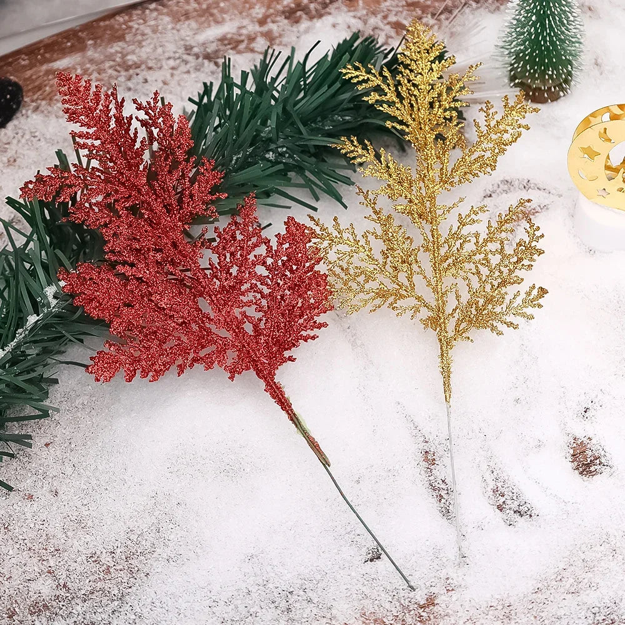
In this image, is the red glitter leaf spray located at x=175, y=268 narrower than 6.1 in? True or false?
True.
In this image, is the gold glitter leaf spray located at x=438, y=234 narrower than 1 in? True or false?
False.
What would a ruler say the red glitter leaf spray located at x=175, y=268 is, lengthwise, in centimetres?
Probably 24.4 cm.
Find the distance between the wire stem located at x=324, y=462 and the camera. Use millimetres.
Roughly 408 mm.
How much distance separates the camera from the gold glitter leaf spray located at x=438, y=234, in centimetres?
42.0 cm, roughly.
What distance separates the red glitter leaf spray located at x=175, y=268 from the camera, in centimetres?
41.4 cm.
